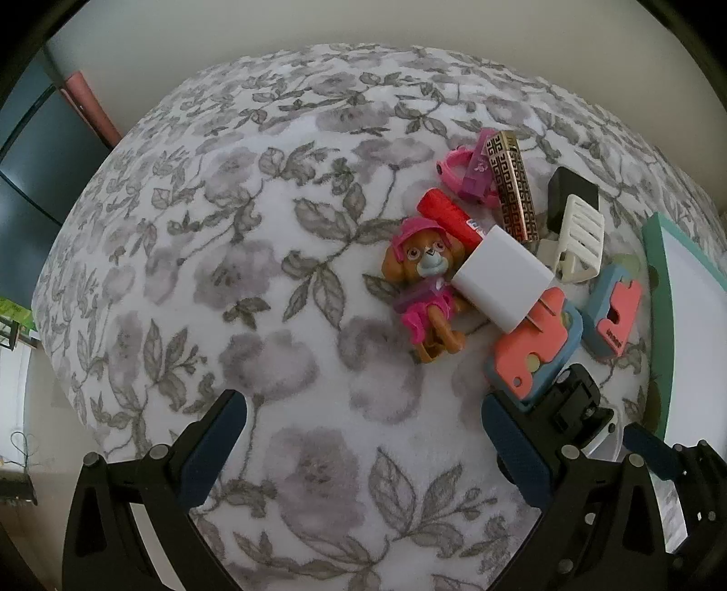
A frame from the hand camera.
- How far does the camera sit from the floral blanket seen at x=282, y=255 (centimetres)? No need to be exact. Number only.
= 18
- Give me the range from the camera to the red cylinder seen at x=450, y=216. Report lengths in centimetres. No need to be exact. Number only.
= 16
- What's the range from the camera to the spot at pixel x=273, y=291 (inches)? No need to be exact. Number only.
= 7
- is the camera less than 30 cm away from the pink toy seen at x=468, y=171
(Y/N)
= Y.
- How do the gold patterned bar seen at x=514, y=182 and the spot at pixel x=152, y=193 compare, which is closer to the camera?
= gold patterned bar seen at x=514, y=182
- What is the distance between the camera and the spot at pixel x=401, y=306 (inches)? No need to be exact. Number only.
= 5
